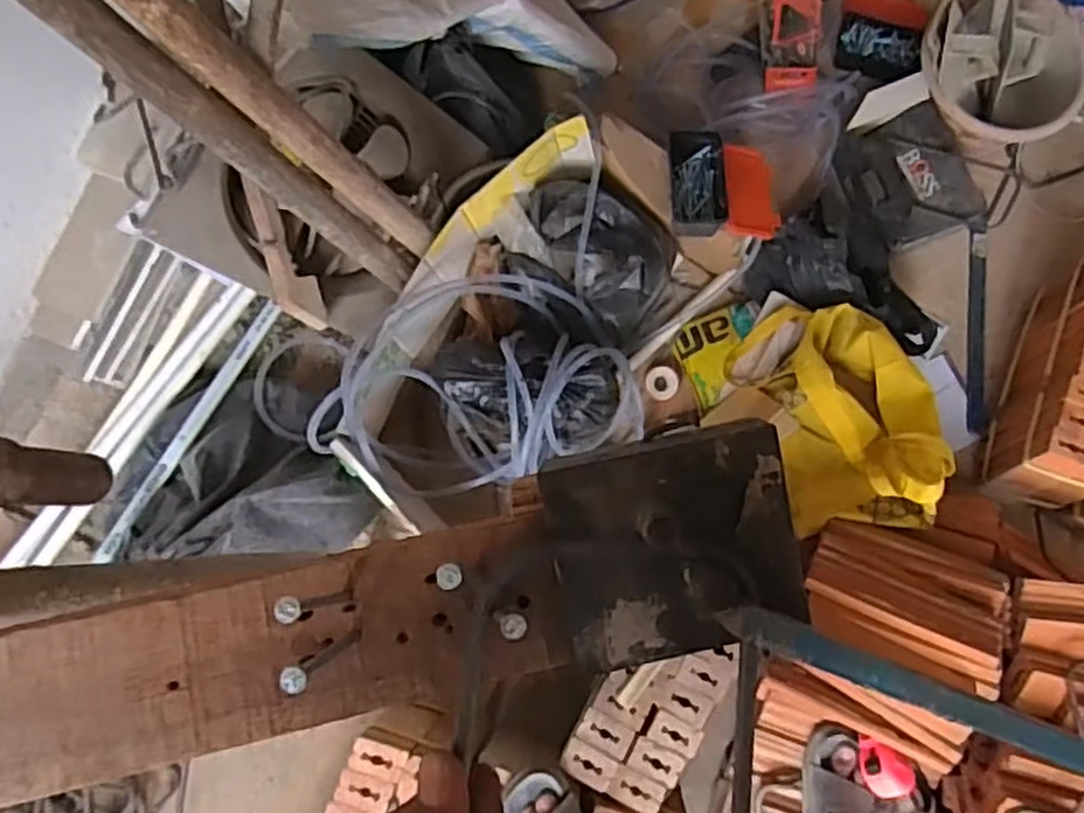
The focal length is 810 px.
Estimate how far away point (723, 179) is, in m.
1.13
